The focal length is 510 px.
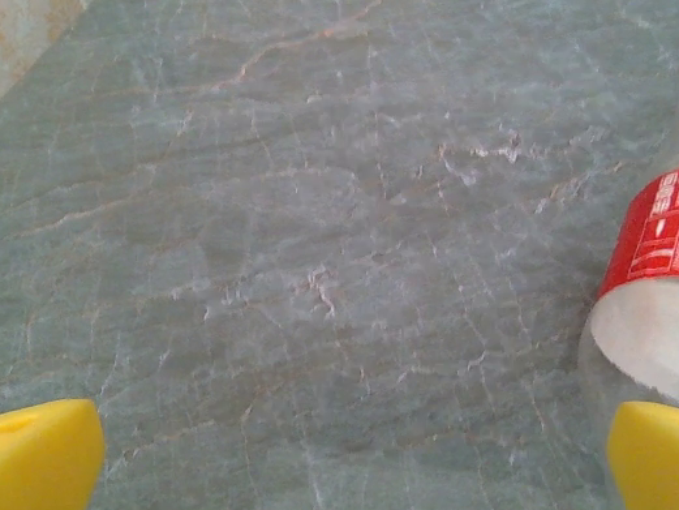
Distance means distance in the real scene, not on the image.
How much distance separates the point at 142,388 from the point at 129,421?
1.2 cm

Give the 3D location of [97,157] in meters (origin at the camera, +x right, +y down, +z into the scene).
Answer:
(-0.126, -0.051, 0.265)

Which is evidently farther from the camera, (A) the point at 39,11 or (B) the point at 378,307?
(A) the point at 39,11

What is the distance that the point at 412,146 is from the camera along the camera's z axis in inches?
9.56

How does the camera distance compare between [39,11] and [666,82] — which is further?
[39,11]

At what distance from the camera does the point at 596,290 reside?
0.187m

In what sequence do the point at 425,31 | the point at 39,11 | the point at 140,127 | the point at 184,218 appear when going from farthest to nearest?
the point at 39,11
the point at 425,31
the point at 140,127
the point at 184,218

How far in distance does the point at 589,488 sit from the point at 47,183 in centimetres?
26.6

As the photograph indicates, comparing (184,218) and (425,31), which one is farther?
(425,31)

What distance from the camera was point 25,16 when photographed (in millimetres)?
382

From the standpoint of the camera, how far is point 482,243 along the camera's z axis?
0.673 feet

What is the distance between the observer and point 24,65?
384 mm

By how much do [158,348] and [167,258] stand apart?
0.042 meters

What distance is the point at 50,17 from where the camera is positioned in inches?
15.85

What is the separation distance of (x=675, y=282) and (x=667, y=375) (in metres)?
0.023

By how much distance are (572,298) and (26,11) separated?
16.87 inches

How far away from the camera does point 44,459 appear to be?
80 millimetres

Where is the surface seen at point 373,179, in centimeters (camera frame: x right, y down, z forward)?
(1.6, -3.5, 23.3)

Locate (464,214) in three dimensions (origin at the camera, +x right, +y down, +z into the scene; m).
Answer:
(0.053, -0.017, 0.215)

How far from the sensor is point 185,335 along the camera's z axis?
196 millimetres

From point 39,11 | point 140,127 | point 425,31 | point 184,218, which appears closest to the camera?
point 184,218

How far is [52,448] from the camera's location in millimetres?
82
